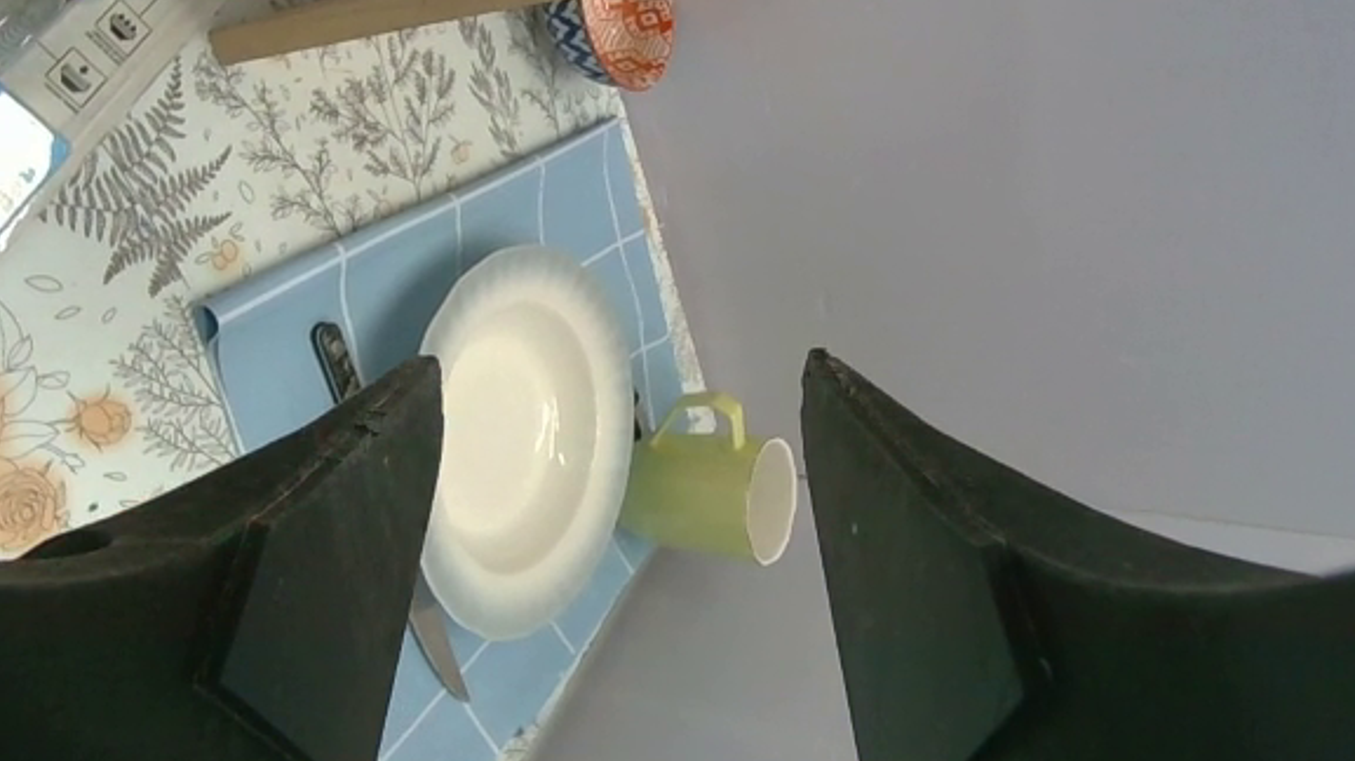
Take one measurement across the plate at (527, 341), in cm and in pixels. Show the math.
True span ≈ 20.8 cm
Edge pixels: (525, 247), (529, 632)
Span in the image = √((529 − 525)² + (632 − 247)²) = 385 px
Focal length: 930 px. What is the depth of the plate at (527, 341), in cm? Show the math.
Depth = focal length × true span ÷ span in the image = 930 × 20.8 ÷ 385 = 50.2 cm
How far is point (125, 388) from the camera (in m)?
0.348
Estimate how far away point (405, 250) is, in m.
0.465
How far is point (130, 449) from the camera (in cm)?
35.0
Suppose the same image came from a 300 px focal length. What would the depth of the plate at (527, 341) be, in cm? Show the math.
Depth = focal length × true span ÷ span in the image = 300 × 20.8 ÷ 385 = 16.2 cm
